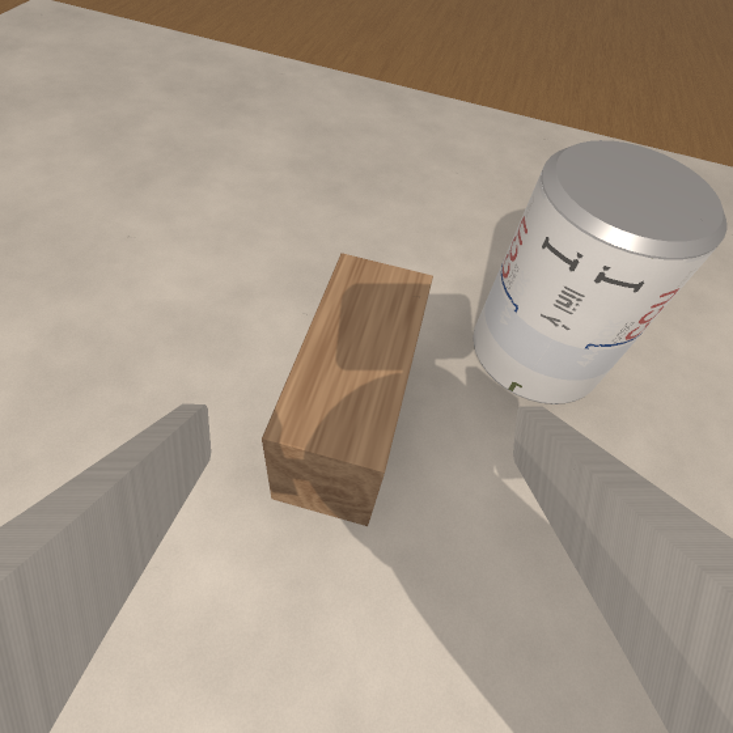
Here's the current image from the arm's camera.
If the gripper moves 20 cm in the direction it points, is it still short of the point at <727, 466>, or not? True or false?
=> False
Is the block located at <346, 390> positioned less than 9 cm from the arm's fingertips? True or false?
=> True
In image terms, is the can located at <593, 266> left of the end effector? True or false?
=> False
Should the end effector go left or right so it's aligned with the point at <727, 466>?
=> Right
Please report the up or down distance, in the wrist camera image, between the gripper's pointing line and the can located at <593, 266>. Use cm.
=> Up by 3.8 cm
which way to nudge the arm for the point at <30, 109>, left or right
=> Left
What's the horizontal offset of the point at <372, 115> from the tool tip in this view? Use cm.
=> Right by 0.8 cm
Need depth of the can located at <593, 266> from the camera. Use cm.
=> 18.7 cm
